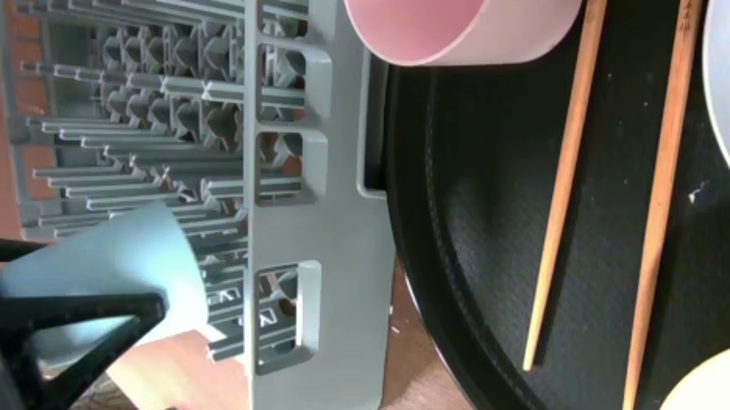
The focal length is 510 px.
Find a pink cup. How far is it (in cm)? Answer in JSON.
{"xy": [431, 21], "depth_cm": 20.3}
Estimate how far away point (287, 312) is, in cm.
41.2
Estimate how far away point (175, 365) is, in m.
0.598
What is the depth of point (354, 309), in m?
0.315
